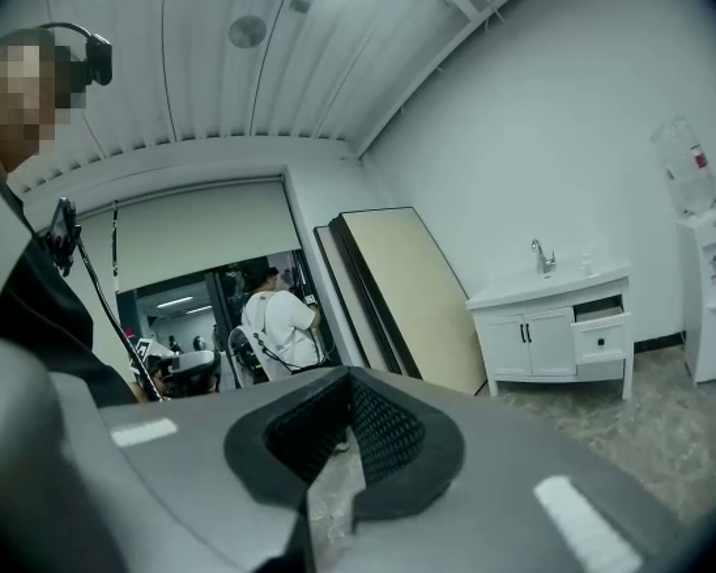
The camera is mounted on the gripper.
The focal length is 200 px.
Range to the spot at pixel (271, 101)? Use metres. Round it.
approximately 1.27 m

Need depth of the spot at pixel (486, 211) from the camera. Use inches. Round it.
approximately 57 in

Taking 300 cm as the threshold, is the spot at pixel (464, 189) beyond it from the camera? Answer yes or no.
no

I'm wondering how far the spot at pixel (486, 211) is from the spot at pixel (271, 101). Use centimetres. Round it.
approximately 216 cm

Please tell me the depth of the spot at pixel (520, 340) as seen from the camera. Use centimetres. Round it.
approximately 109 cm

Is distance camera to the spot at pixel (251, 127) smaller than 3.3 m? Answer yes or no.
yes

